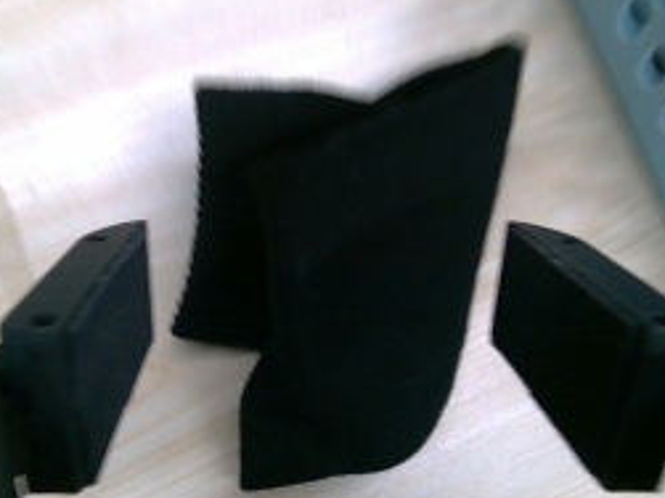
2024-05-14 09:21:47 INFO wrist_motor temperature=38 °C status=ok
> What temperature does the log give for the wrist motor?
The log gives the wrist motor temperature as 38 °C.
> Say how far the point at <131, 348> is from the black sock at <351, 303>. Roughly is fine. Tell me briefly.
Close to 8 centimetres.
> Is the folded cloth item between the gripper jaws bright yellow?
No, it's black.
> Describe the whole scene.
A dark, folded piece of fabric that looks like a sock lies on a pale, wood-grained surface. A dark gripper jaw is visible on each side of it. Part of a blue-grey object with round holes shows in the top right corner.
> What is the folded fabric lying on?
The folded fabric is lying on a light surface with a wood-like grain.
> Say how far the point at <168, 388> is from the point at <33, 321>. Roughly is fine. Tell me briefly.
Roughly 9 centimetres in a straight line.
